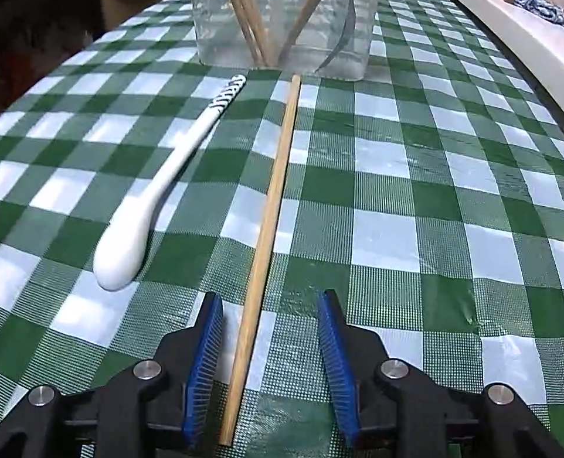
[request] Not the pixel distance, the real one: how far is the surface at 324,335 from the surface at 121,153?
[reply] 157 mm
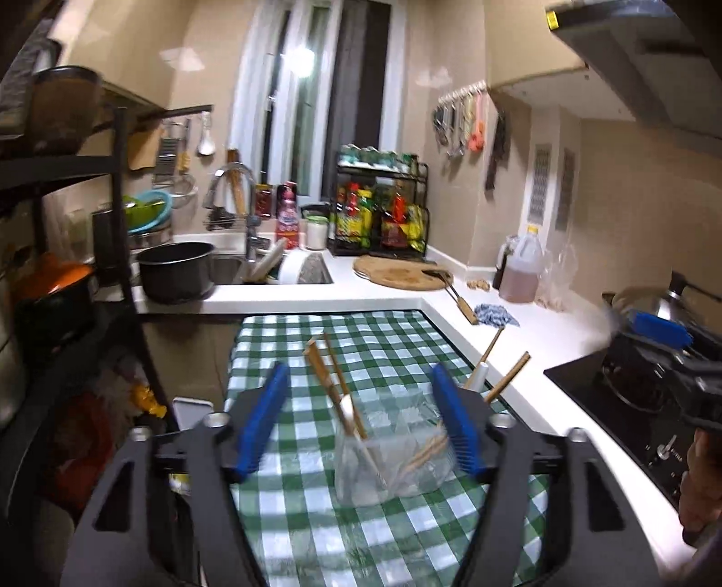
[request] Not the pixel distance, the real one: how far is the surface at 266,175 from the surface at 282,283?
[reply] 666 mm
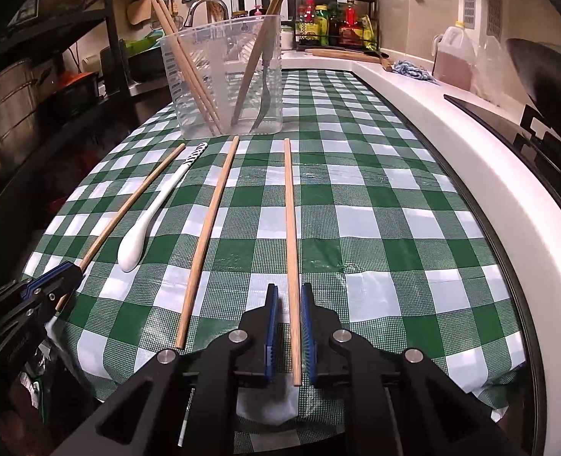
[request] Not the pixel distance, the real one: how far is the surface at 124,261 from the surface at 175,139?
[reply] 218 mm
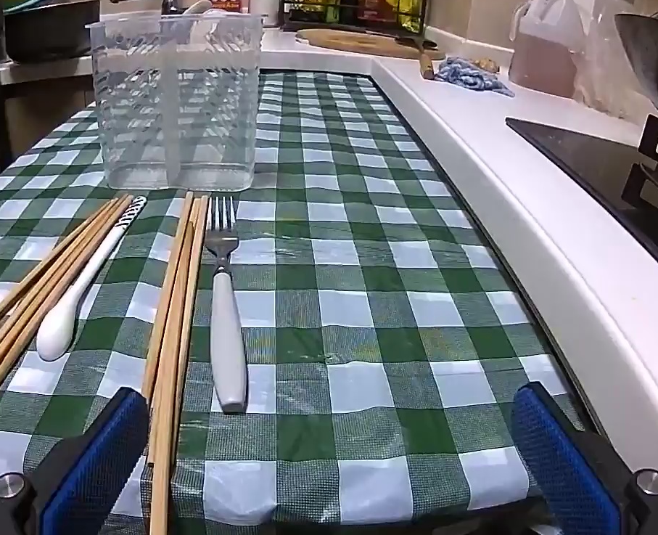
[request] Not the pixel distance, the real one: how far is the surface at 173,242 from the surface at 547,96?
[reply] 737 mm
